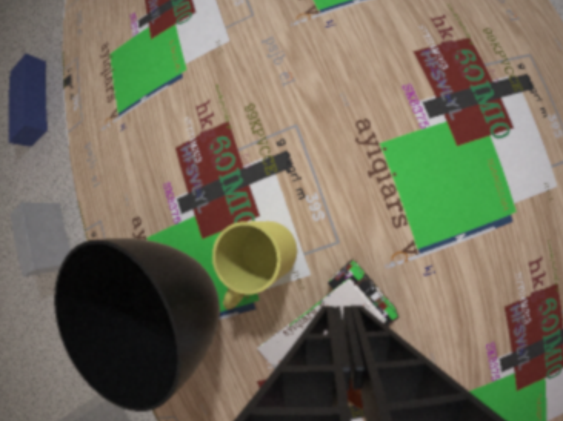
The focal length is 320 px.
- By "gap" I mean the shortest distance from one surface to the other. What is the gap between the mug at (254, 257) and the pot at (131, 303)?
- approximately 1.7 cm
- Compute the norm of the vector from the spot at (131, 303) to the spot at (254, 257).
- approximately 21.6 cm
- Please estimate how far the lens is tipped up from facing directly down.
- approximately 15°
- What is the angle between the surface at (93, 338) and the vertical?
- approximately 5°
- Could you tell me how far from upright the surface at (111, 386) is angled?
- approximately 2°
